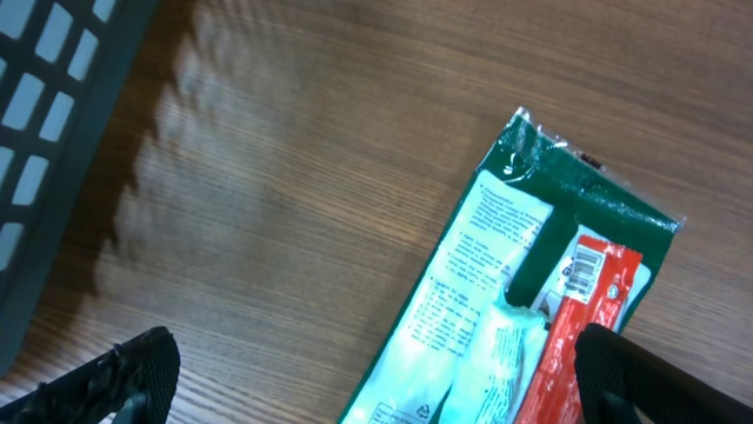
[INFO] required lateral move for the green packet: right
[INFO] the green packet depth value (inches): 10
